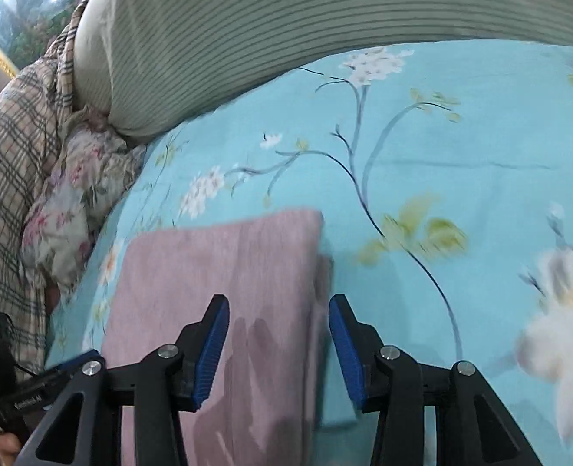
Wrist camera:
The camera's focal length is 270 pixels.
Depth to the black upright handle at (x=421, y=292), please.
There isn't a black upright handle in this view.
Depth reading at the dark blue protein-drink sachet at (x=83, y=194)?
I don't see any dark blue protein-drink sachet in this image.
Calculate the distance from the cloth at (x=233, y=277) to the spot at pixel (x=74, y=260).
532 millimetres
